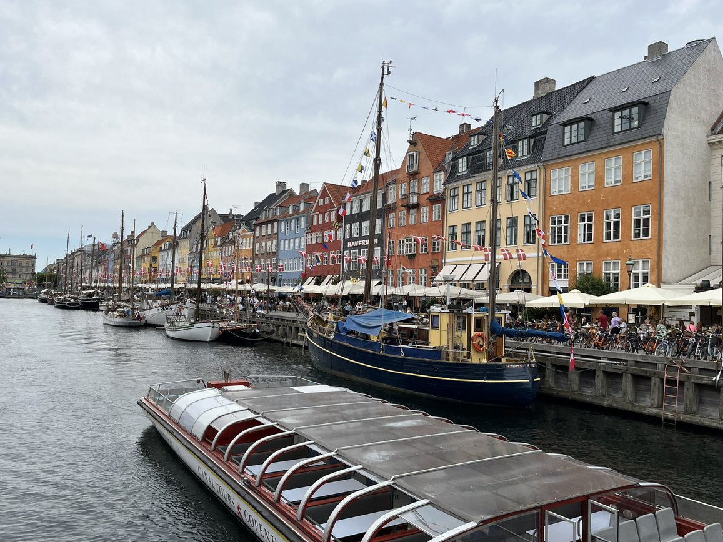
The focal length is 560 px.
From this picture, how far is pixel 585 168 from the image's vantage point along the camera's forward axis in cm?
3614

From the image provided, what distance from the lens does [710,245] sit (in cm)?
3346

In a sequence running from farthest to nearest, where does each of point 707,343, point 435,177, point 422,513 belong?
point 435,177, point 707,343, point 422,513

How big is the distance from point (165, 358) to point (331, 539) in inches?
1211

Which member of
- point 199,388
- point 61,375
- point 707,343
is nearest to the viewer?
point 199,388

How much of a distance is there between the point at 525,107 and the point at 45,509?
140 ft

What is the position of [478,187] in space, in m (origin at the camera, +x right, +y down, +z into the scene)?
(9.13, -6.57, 44.06)

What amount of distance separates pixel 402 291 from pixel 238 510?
27499 mm

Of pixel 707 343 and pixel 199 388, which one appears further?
pixel 707 343

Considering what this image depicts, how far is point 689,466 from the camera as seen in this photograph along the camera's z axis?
14884 mm

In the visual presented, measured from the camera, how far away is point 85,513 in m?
11.3

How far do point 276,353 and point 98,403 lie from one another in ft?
63.3

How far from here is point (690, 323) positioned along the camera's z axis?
81.2 feet

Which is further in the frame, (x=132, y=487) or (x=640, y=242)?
(x=640, y=242)

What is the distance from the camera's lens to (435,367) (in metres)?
22.0

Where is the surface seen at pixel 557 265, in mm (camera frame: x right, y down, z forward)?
(12923, -393, 37269)

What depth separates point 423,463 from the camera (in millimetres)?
7842

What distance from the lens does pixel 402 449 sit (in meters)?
8.41

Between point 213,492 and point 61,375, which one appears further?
point 61,375

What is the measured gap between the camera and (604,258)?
113 ft

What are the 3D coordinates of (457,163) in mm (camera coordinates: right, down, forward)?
(7987, -9008, 47084)

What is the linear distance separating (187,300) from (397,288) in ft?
102

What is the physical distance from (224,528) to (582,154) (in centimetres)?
3297
